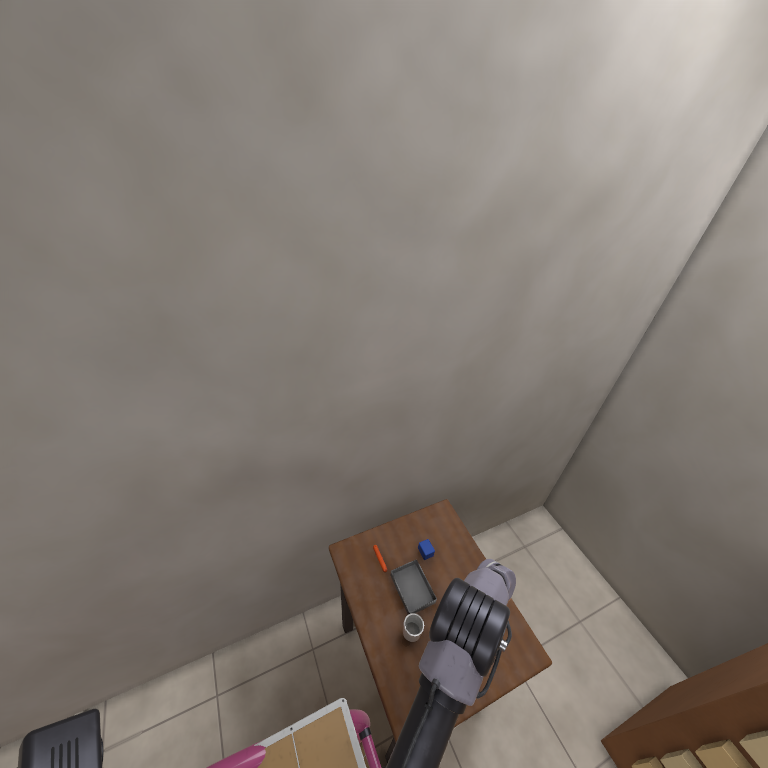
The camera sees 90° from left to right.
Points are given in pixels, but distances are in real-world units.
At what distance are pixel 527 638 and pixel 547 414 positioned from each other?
86.1 centimetres

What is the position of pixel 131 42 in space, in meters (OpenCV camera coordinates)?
(-0.332, -0.449, 0.501)

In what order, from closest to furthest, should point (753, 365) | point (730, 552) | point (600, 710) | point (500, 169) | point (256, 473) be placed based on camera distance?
point (500, 169) < point (256, 473) < point (753, 365) < point (730, 552) < point (600, 710)

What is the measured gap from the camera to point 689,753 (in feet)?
3.910

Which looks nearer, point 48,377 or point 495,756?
point 48,377

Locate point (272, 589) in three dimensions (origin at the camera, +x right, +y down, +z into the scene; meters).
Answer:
(-0.470, 0.865, 1.607)

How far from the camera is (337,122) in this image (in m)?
0.655

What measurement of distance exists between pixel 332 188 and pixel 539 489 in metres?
2.051

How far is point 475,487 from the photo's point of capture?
1.826m

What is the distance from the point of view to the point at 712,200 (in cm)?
122.0

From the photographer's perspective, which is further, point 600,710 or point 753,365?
point 600,710

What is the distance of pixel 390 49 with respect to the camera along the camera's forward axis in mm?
623

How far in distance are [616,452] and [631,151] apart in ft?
4.459

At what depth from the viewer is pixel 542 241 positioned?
3.358 feet

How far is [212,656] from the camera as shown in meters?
1.734

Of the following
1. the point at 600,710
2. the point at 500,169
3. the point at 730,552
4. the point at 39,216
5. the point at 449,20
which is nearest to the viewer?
the point at 39,216

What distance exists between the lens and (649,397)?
162.3cm

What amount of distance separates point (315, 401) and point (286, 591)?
3.596 feet

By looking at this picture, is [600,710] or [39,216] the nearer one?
[39,216]

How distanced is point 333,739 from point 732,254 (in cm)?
177.8

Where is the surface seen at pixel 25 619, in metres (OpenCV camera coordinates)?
(-1.028, 0.675, 1.094)

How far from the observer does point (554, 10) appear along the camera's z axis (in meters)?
0.688

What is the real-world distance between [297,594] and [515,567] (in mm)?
1186
